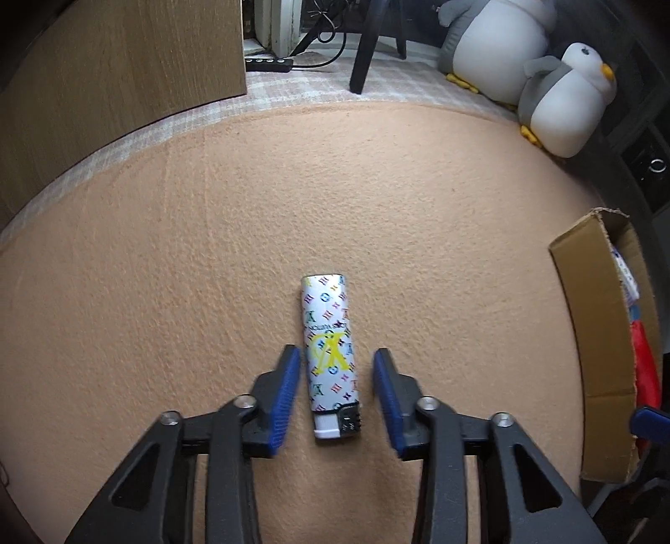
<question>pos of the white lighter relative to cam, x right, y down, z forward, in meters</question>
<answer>-0.003, 0.019, 0.130</answer>
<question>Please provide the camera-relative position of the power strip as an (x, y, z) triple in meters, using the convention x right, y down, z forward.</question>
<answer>-0.082, -0.271, 0.233</answer>
